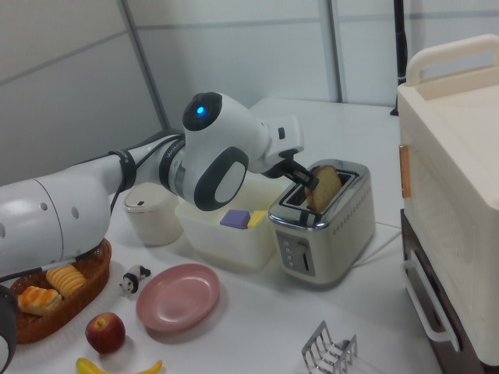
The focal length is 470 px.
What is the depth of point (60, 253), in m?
0.569
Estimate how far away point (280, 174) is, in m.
0.864
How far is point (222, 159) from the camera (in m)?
0.718
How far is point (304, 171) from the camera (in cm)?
91.7
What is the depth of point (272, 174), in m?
0.855
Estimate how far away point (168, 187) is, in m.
0.774
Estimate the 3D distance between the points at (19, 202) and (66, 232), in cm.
6.2
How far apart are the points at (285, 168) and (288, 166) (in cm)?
0.6
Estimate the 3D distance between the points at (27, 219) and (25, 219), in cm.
0.2
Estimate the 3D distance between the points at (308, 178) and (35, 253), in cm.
49.2
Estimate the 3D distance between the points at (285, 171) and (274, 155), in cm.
8.0
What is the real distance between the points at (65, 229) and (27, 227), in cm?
4.2
